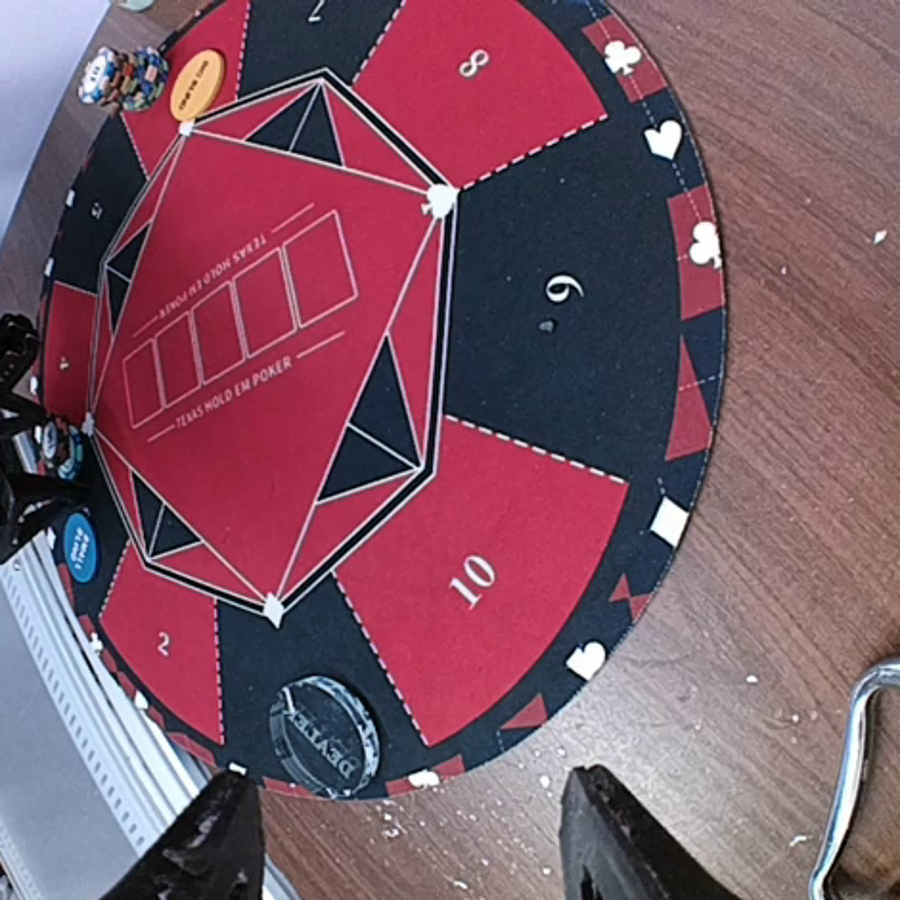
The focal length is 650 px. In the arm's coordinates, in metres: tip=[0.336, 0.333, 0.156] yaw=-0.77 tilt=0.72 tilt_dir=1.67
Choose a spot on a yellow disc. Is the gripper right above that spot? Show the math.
Yellow disc: at (196, 87)
Where the gripper would land: (637, 620)
Gap right in the picture: about -0.236 m
Gap up in the picture: about 0.291 m
Picture right, in the arm's axes = (cos(yaw), sin(yaw)) = (cos(-0.77), sin(-0.77)) = (0.718, -0.696)
Picture up, in the arm's axes = (-sin(yaw), cos(yaw)) = (0.696, 0.718)
Move = gap right * picture right + gap up * picture up = -0.236 * (0.718, -0.696) + 0.291 * (0.696, 0.718) = (0.033, 0.373) m
Target = tip + move = (0.336, 0.333) + (0.033, 0.373) = (0.369, 0.706) m
Length of the move = sqrt(0.033^2 + 0.373^2) = 0.374 m
Lined up (within 0.02 m)? 0.374 >= 0.02, so no
